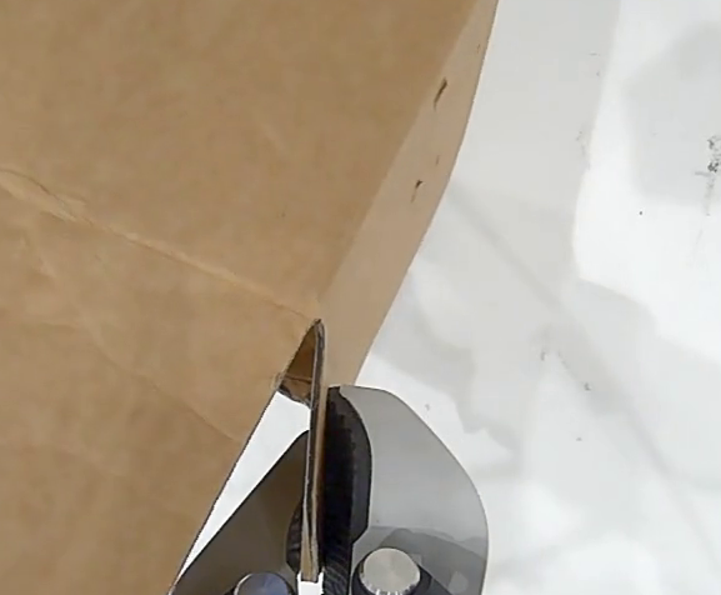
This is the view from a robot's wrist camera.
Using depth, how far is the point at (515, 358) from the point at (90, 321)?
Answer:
Looks like 143mm.
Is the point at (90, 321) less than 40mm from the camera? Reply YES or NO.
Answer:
NO.
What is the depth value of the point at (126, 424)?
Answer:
Depth: 76mm.
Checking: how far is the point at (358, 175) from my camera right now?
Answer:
The depth is 92mm.
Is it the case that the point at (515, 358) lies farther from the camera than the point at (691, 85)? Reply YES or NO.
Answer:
YES.
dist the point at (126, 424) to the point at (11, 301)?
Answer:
Around 24mm.
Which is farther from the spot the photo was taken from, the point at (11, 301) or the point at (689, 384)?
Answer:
The point at (689, 384) is farther.
